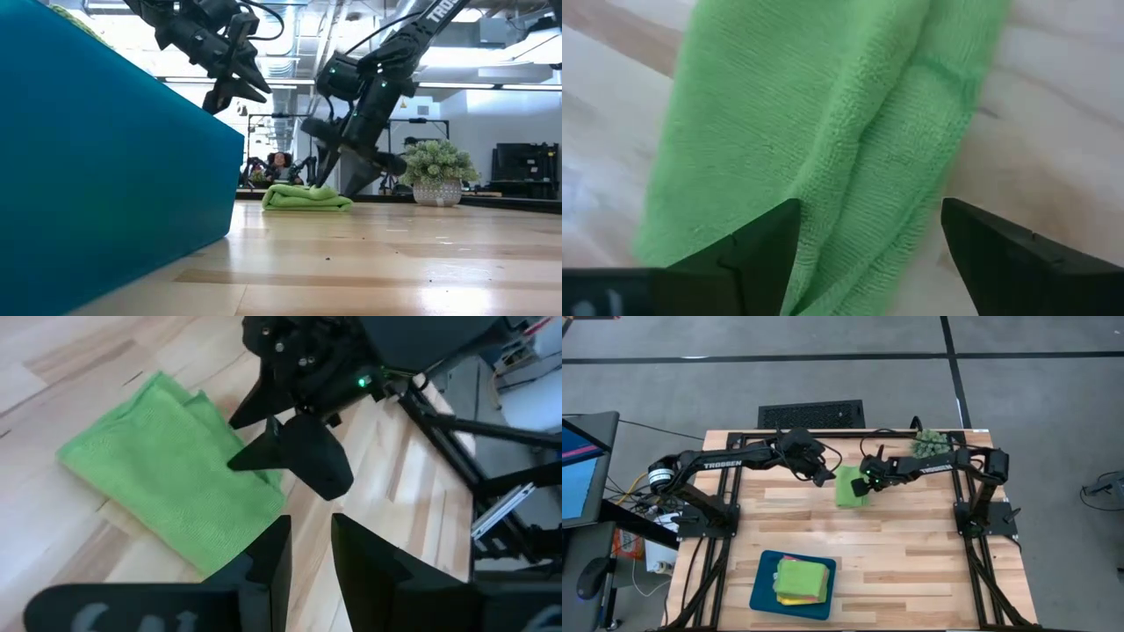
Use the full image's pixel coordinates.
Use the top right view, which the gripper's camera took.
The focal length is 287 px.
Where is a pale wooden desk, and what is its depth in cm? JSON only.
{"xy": [1053, 132], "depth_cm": 10.6}
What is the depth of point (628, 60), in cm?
18.6
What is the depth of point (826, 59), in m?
0.123
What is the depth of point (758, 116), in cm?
12.8
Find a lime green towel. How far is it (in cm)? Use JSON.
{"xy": [824, 132], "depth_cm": 11.2}
